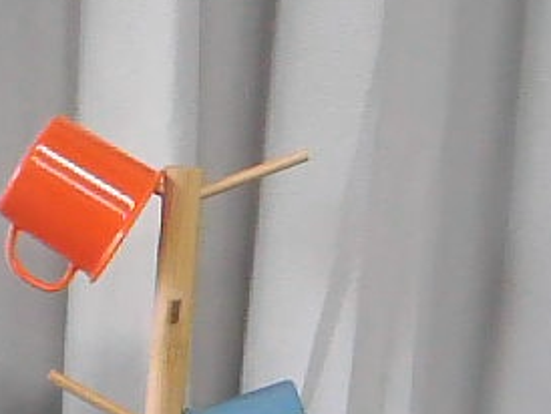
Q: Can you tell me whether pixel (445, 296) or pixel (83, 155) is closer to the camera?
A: Pixel (83, 155)
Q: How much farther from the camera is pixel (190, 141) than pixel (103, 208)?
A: 15.6 cm
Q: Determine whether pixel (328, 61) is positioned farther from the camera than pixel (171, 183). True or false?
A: True
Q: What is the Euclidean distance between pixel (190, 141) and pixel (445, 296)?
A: 21.2 cm
